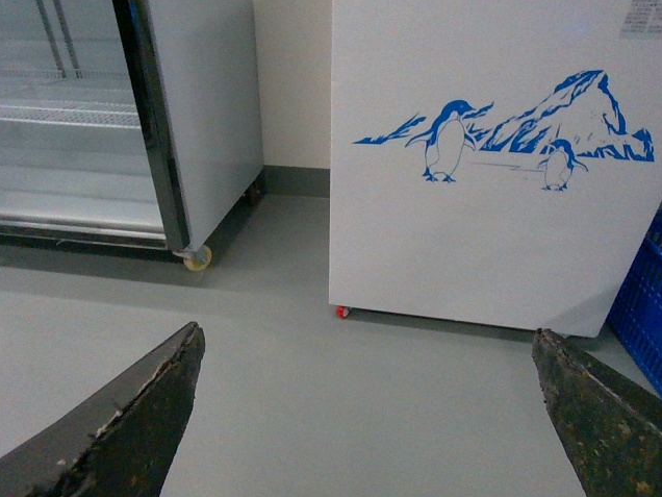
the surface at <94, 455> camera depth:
6cm
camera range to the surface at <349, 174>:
64cm
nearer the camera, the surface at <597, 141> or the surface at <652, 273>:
The surface at <597, 141>
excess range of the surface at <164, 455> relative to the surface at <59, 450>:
2cm
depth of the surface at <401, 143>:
61cm
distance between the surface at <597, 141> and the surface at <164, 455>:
64cm
